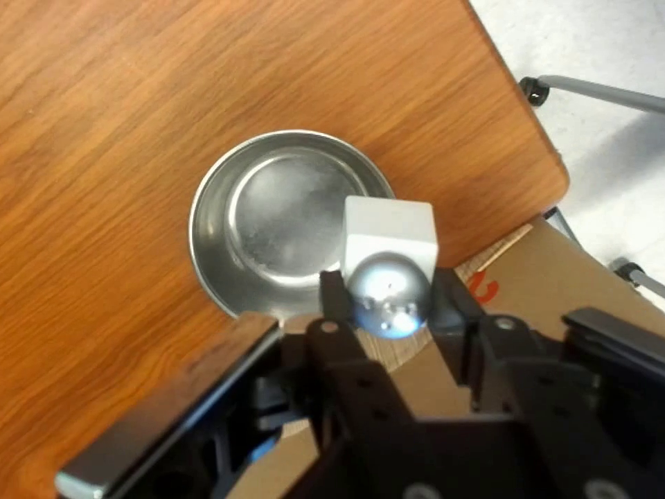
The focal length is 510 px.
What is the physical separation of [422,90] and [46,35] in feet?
0.73

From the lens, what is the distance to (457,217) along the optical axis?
1.076ft

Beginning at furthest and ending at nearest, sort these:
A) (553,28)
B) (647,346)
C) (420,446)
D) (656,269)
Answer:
1. (656,269)
2. (553,28)
3. (647,346)
4. (420,446)

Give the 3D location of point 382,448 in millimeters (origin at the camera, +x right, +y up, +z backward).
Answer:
(8, -31, -80)

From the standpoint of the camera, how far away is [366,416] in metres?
0.09

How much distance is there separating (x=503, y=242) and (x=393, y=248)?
20.2cm

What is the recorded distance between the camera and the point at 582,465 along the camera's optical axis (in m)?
0.08

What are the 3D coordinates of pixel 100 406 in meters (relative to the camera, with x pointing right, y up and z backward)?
(-0.174, -0.118, -0.372)

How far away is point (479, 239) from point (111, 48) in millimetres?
255

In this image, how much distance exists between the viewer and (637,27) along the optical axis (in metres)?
1.06

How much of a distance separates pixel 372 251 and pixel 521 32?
1063mm

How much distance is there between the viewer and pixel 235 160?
10.73 inches

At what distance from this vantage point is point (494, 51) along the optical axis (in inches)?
11.78

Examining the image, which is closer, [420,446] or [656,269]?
[420,446]

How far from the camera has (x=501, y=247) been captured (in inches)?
13.53

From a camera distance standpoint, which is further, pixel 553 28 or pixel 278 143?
pixel 553 28

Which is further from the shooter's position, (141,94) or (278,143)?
(141,94)

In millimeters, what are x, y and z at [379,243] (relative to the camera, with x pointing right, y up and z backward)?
(15, 2, -164)

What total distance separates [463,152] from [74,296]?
10.86 inches

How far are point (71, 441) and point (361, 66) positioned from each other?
13.60 inches

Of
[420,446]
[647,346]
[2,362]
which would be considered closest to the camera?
[420,446]

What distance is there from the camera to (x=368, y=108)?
30.6cm

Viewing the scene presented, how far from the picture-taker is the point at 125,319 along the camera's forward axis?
1.144 feet
